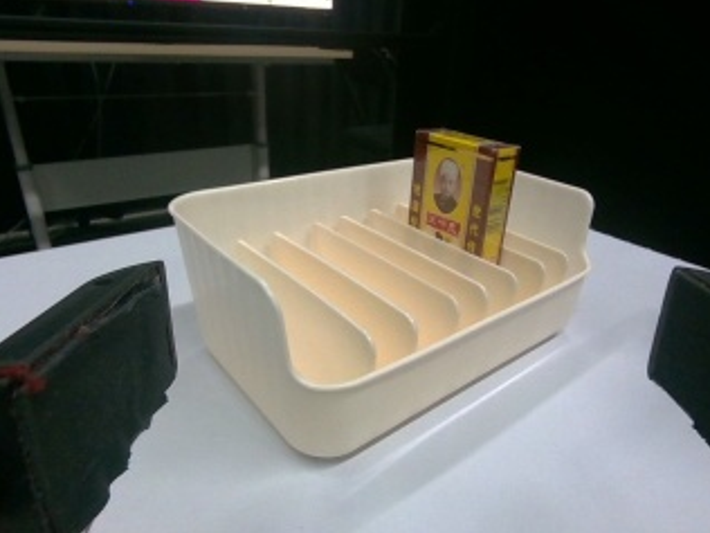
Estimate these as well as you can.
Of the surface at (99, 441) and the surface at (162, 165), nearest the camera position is the surface at (99, 441).
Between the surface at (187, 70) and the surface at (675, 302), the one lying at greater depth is the surface at (187, 70).
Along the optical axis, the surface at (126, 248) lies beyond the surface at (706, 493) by 20.6 cm.
